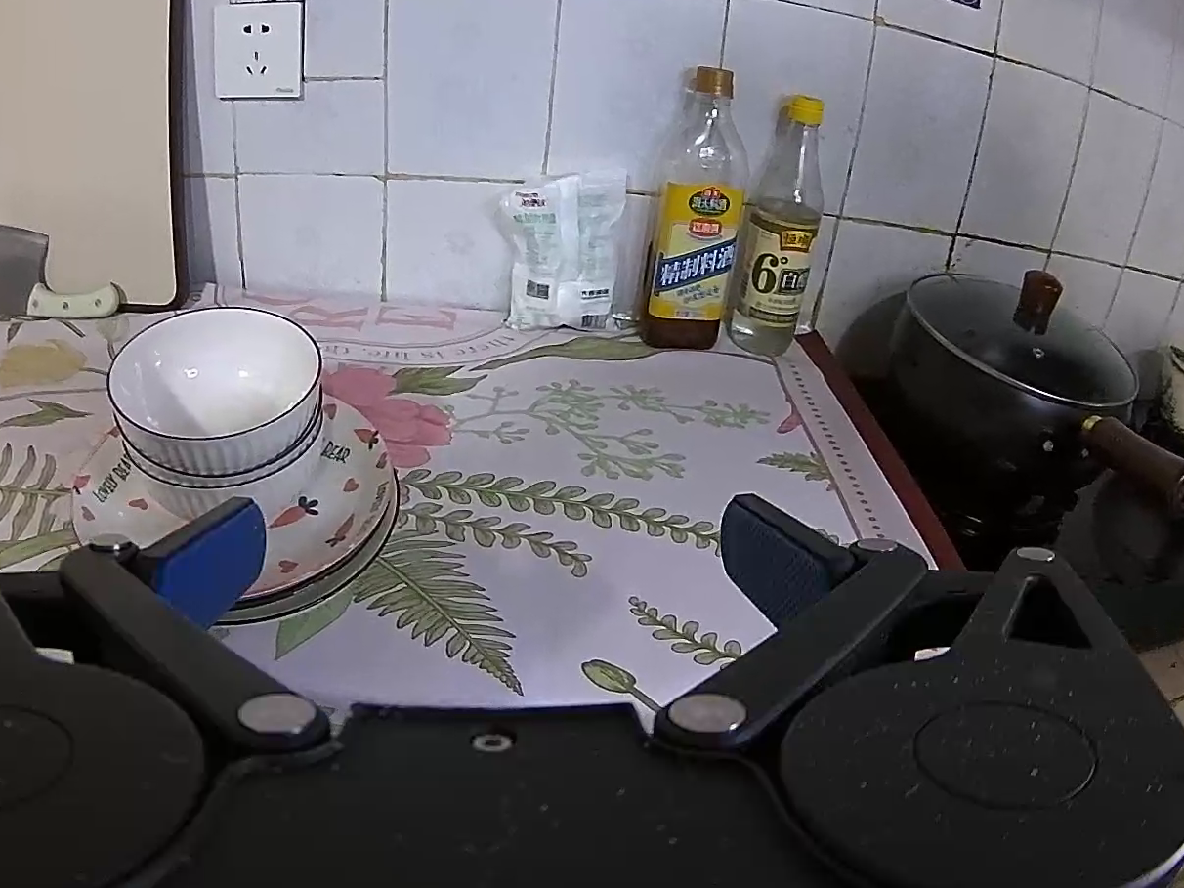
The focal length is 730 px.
Viewed from the camera, which direction does the white packet seen at column 563, row 221 move if it trades places with the socket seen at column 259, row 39: right or left? left
From the camera's view, can you rule out the socket being to the right of the white packet seen at column 563, row 221? yes
